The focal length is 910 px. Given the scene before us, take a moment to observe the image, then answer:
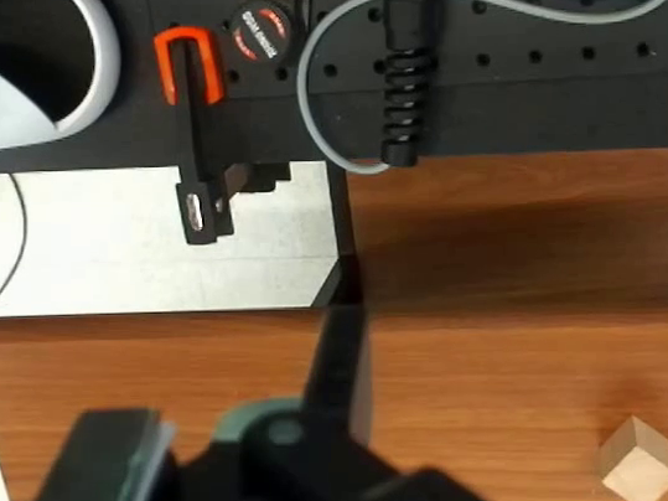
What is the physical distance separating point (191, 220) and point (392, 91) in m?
0.135

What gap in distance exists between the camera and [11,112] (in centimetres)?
50.4

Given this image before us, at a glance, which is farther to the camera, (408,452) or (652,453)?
(408,452)

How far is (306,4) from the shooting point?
0.465 meters

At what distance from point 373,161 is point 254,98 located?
7.1 centimetres

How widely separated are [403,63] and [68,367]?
25.8 centimetres

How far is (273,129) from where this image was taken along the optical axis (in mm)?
499

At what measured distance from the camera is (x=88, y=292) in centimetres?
144.7

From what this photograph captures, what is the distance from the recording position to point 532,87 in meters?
0.457

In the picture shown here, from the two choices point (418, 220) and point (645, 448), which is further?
point (418, 220)

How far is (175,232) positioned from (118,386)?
0.845 meters

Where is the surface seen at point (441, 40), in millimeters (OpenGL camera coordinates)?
(55, 108, -461)

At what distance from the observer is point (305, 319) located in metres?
0.507

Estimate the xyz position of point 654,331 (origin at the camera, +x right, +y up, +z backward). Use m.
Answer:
(0.165, -0.042, -0.450)

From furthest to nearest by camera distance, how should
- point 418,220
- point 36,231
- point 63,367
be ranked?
point 36,231
point 418,220
point 63,367

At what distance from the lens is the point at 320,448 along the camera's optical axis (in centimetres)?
11.4

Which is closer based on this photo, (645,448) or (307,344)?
(645,448)

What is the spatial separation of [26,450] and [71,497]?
0.501 m

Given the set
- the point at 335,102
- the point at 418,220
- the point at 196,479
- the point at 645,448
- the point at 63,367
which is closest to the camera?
the point at 196,479

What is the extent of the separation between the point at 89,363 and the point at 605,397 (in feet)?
0.945

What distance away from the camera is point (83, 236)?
4.634 feet

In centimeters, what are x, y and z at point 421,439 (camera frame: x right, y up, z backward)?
(5.0, -10.6, -50.9)

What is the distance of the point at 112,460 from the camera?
11.1cm
